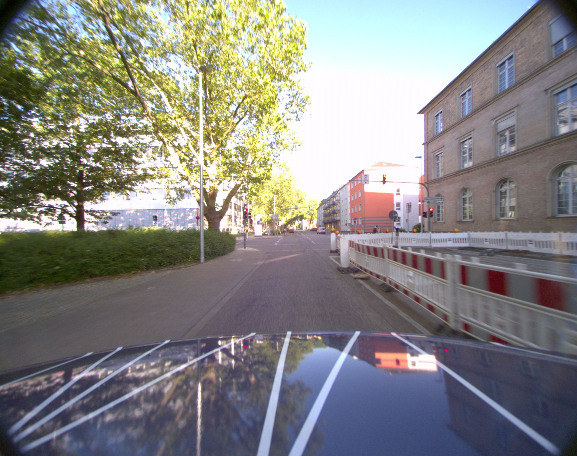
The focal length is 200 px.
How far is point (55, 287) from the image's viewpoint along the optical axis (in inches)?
211

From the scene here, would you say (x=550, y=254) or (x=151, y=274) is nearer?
(x=151, y=274)

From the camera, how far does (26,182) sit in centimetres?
1344

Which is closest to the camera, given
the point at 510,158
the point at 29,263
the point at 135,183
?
the point at 29,263

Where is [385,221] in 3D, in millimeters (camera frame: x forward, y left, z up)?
(37745, -17892, 1631)

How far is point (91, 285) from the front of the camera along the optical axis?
19.4 feet

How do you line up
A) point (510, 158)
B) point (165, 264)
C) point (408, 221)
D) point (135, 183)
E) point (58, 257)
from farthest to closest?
point (408, 221) → point (135, 183) → point (510, 158) → point (165, 264) → point (58, 257)

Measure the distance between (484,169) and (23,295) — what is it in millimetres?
23661

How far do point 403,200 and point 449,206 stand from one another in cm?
2087

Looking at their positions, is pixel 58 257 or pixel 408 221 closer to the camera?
pixel 58 257

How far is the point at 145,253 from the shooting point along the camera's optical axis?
23.4 feet

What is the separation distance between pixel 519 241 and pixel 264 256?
13.5 metres

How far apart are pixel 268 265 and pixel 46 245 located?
731 centimetres

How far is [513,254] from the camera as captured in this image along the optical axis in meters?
10.2

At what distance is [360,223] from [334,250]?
102 ft

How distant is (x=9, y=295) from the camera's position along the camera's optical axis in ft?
15.7

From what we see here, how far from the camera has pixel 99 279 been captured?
20.1 ft

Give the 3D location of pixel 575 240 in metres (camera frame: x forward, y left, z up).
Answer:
(8.33, -11.74, -0.43)

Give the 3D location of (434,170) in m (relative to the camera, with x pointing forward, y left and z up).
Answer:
(20.03, -14.28, 5.85)

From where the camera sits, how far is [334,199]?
6460 centimetres

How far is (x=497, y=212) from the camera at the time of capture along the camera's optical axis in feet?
45.8

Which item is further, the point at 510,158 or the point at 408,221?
the point at 408,221

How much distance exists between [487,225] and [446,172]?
629 cm
